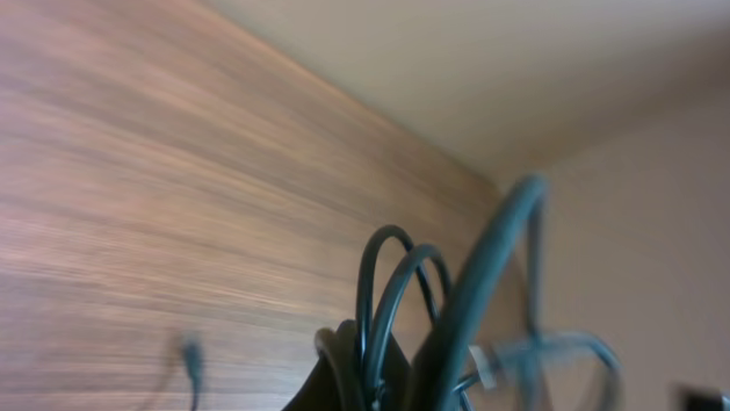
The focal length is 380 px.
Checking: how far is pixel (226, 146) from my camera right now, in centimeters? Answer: 44.7cm
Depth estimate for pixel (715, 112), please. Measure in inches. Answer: 27.7in
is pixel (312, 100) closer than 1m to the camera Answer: yes
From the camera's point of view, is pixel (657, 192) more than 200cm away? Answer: no
